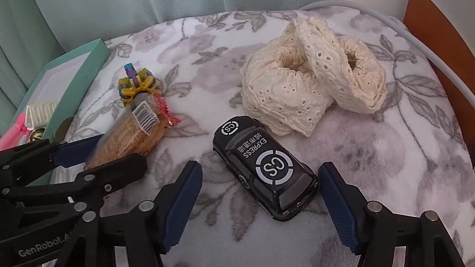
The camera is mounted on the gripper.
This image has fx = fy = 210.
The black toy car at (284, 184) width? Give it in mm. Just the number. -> 28
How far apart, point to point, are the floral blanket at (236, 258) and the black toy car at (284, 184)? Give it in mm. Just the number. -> 52
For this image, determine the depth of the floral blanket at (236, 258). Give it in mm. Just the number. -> 93
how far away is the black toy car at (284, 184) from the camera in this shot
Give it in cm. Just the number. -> 9.3
